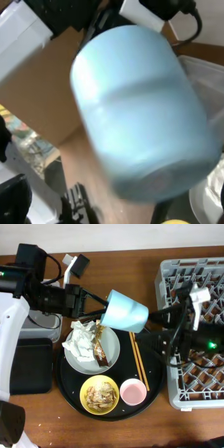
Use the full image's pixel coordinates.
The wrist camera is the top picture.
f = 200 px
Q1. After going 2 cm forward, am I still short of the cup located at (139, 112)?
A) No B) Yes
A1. B

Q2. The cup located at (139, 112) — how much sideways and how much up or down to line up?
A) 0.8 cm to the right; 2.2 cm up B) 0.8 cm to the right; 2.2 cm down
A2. A

